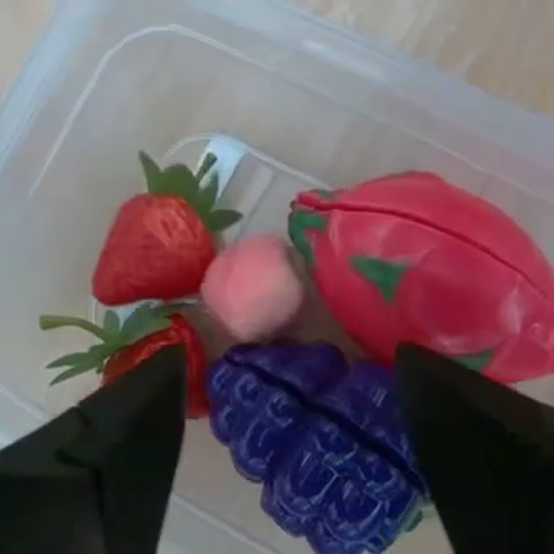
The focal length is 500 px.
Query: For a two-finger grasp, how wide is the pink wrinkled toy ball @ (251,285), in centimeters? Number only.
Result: 2.3
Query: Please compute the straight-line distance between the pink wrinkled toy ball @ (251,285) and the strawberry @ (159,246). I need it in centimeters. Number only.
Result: 2.8
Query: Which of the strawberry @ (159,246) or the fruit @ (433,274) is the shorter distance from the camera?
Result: fruit
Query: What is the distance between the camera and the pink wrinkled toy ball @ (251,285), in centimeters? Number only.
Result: 12.5
